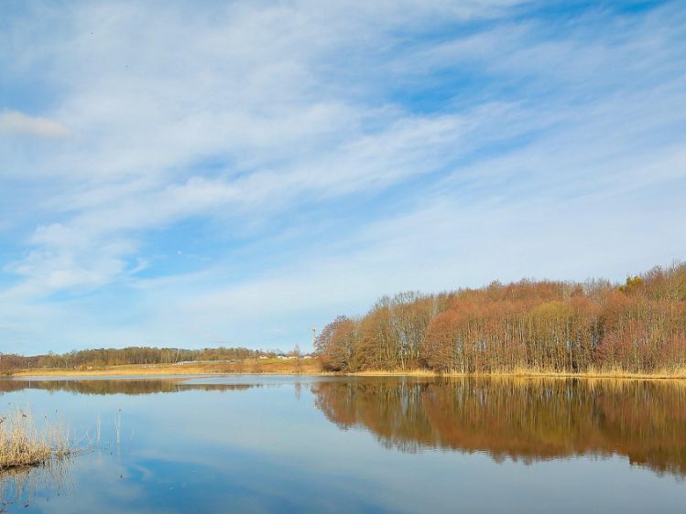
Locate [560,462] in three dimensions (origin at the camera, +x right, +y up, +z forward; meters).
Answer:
(4.92, -4.65, 13.09)

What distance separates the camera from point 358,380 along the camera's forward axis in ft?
168

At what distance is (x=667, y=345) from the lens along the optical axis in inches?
1708

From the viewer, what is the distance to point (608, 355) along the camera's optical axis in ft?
152

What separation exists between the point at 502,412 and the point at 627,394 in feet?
34.8

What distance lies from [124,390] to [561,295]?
47675 millimetres

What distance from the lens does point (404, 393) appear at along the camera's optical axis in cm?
3396

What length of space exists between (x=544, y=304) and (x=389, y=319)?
730 inches

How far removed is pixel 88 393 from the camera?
38225 millimetres

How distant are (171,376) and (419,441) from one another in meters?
57.5

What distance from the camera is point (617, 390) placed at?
32.1 meters

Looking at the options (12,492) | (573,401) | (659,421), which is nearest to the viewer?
(12,492)

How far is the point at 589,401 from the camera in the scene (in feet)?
87.2

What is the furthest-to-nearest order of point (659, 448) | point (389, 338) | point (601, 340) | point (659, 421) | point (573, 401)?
point (389, 338) > point (601, 340) > point (573, 401) > point (659, 421) > point (659, 448)

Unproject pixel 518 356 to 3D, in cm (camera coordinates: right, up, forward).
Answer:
(1625, -914, 5363)

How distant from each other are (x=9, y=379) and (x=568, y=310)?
63268 mm

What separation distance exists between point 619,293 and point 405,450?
4417 centimetres

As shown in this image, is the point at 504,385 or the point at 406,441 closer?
the point at 406,441

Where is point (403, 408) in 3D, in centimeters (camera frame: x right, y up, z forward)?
(264, -655, 2537)

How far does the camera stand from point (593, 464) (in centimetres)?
1280

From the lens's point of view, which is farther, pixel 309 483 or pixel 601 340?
pixel 601 340

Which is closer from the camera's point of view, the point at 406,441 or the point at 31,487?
the point at 31,487

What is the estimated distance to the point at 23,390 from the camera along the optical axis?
4283 cm
